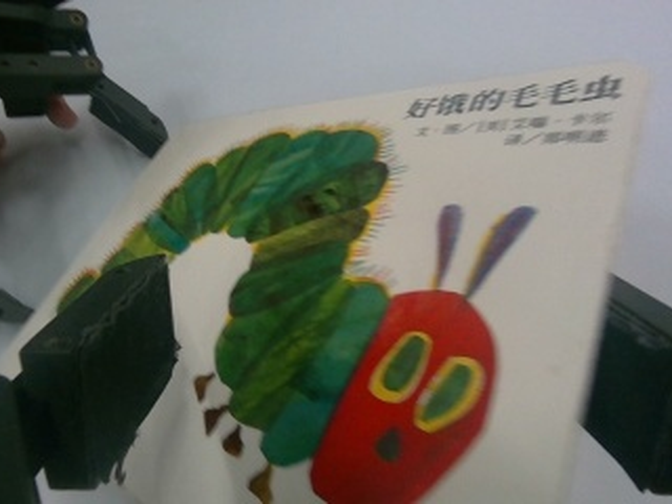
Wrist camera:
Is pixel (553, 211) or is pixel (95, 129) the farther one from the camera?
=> Pixel (95, 129).
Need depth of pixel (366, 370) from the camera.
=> Approximately 85 millimeters.
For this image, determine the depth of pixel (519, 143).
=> Approximately 112 millimeters.
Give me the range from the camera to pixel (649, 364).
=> Approximately 69 millimeters.
